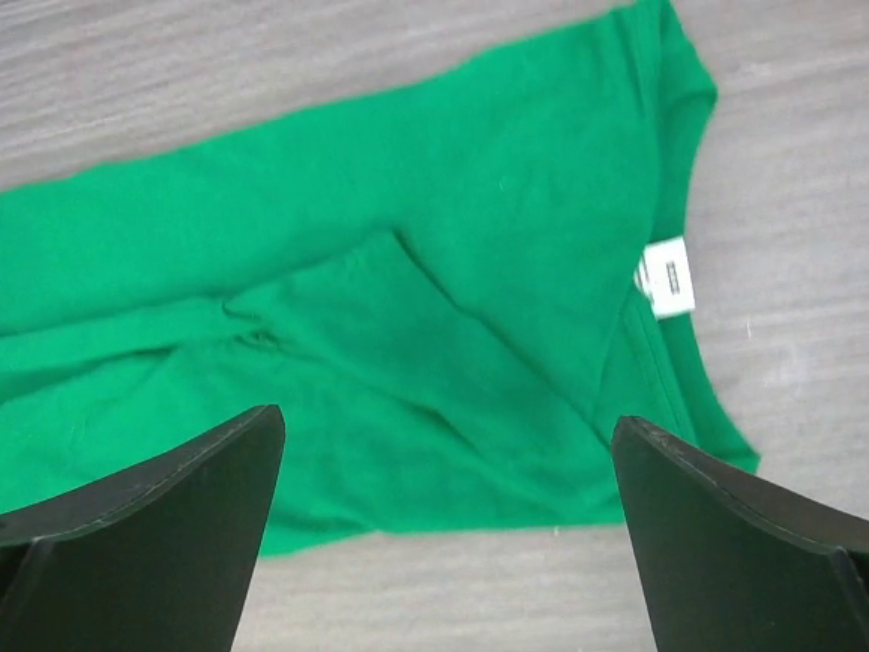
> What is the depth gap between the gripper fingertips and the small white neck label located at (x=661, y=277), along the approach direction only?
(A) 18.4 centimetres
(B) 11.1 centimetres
(B) 11.1 centimetres
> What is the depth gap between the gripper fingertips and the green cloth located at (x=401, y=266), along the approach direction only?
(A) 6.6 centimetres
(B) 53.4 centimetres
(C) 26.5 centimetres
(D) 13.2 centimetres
(D) 13.2 centimetres
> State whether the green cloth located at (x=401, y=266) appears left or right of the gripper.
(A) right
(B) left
(B) left
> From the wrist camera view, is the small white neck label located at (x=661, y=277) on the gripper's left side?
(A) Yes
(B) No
(B) No
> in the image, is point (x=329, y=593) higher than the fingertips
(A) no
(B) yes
(A) no
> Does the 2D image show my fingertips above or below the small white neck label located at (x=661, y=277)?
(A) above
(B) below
(B) below
